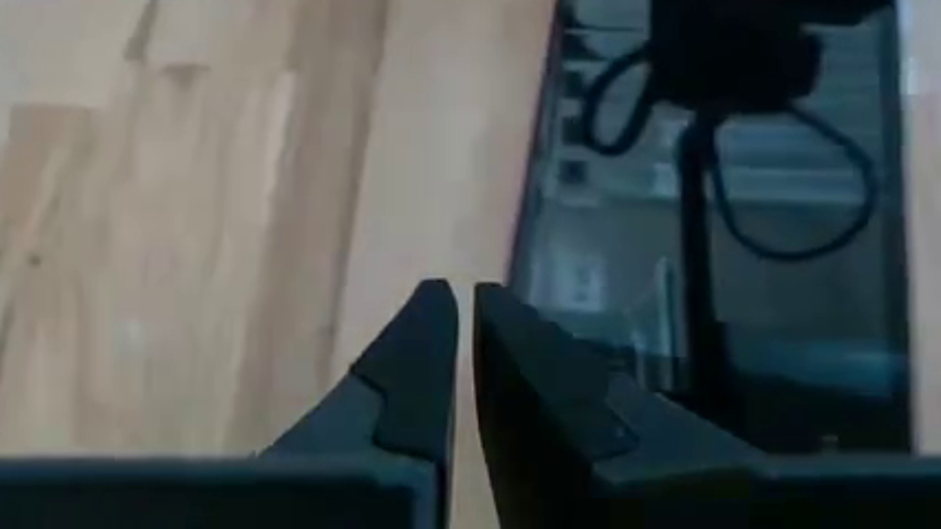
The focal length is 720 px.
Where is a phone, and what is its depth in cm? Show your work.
Pixel: (712, 236)
Opposite edges: (532, 143), (902, 133)
Span in the image = √((902 - 532)² + (143 - 133)²) = 370 px
Physical span ≈ 7.5 cm
Distance from the camera = focal length · physical span / span in the image = 720 · 7.5 / 370 = 14.6 cm
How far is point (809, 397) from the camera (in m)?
0.12
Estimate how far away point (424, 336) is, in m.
0.08
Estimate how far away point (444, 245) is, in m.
0.15
